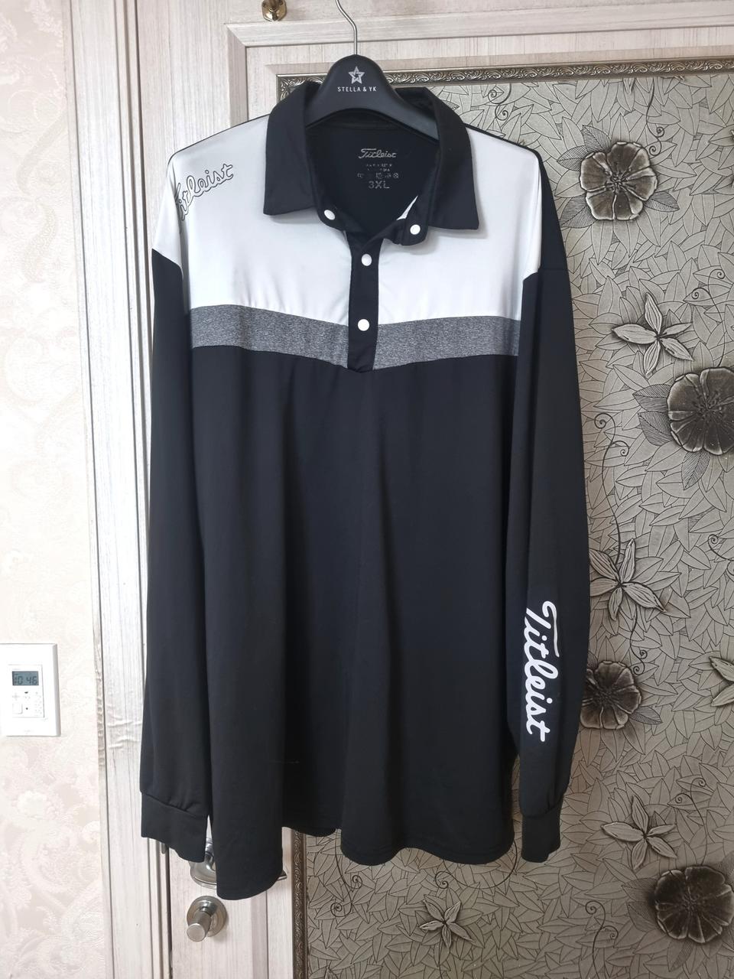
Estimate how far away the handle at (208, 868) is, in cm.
90.2
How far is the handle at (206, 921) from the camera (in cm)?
92.0
